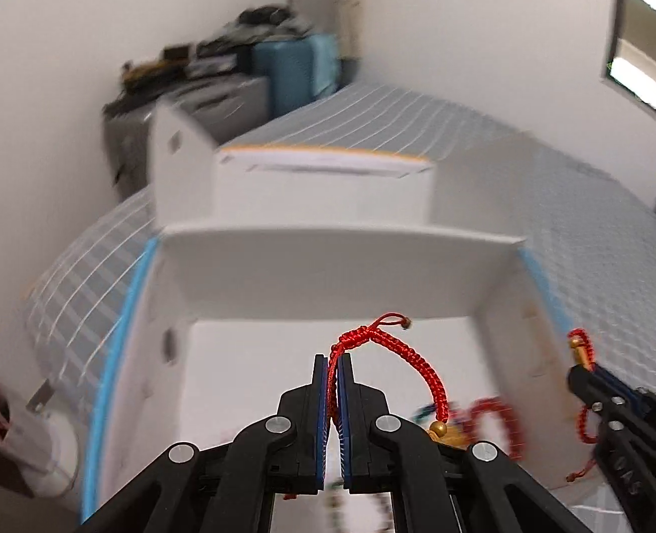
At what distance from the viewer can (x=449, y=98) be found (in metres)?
1.029

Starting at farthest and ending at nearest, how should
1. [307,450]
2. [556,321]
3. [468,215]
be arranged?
1. [468,215]
2. [556,321]
3. [307,450]

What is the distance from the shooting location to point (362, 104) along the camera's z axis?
0.942 m

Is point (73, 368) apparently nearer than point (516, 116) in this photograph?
Yes

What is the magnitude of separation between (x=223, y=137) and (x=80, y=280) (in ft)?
1.853

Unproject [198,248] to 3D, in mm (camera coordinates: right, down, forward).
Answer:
(-105, -16, 236)

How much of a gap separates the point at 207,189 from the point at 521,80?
45.61 inches

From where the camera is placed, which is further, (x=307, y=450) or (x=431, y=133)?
(x=431, y=133)

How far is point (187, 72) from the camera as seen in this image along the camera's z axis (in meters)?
0.669

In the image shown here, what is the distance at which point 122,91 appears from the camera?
599 millimetres

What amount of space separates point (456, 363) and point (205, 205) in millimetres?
355

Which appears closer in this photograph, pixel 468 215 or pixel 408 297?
pixel 408 297

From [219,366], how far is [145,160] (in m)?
0.574

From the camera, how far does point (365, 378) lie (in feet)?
0.906

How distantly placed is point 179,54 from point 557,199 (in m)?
1.125

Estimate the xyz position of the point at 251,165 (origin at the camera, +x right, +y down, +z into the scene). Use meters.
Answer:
(-0.113, -0.153, 0.436)

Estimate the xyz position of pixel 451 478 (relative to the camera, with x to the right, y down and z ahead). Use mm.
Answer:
(30, 51, 57)

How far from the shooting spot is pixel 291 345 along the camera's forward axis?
0.295 m

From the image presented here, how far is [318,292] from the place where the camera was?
28.7cm

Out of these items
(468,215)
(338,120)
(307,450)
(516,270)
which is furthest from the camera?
(338,120)

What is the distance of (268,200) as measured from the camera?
44.5cm

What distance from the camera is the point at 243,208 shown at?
1.447 feet

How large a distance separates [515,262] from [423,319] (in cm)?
12.1
